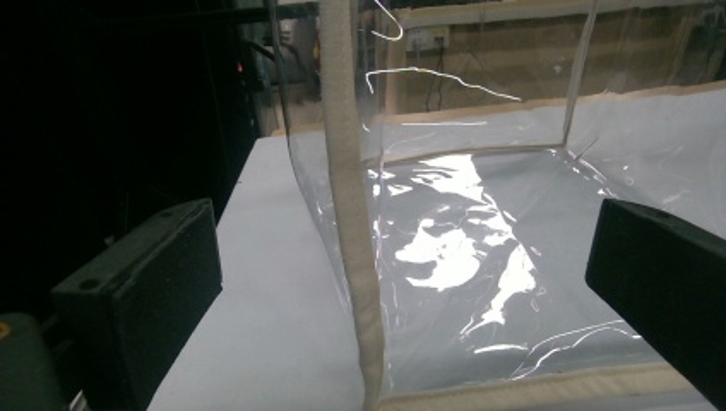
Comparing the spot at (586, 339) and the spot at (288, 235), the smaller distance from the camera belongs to the spot at (586, 339).
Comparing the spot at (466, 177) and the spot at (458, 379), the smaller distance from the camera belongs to the spot at (458, 379).
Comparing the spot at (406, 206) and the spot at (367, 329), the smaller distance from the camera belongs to the spot at (367, 329).
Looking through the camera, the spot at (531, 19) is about 16.3 inches away.
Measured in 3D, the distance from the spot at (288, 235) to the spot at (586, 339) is 7.5 inches.
